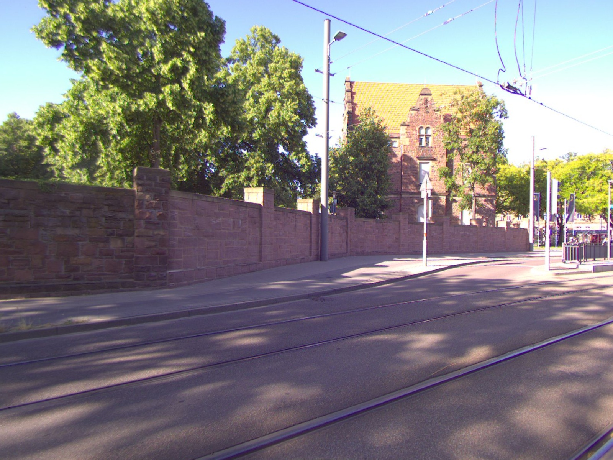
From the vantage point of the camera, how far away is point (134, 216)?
8964mm

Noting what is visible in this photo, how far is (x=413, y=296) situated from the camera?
8.94 meters

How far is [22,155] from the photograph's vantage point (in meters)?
61.9

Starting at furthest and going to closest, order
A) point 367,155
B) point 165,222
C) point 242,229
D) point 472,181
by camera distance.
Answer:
point 472,181 → point 367,155 → point 242,229 → point 165,222

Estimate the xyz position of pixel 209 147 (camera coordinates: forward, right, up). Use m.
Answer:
(36.56, -9.22, 7.59)

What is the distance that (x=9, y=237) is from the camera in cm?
790

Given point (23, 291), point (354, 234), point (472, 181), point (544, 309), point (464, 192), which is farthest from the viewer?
point (472, 181)

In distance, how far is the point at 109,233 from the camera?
8752 millimetres

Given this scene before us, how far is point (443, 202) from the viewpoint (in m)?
43.3

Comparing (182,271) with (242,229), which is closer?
(182,271)

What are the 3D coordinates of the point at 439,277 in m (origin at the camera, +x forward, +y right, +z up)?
(12.53, 4.50, -1.55)

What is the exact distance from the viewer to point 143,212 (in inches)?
356

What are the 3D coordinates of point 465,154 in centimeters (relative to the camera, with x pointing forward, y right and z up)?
(3872, 1668, 760)

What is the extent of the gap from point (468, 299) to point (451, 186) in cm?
3386

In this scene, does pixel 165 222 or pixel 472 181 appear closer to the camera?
pixel 165 222

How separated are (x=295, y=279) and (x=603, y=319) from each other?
7.07 metres

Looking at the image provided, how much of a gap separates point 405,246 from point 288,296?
17.1 m

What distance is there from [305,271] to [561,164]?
59127 mm

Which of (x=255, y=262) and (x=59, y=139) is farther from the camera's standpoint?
(x=59, y=139)

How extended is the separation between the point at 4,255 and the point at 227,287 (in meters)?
4.41

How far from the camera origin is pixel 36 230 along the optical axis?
26.6 ft

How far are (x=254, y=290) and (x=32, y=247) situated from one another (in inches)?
183

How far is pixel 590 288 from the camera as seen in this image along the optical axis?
1049 centimetres
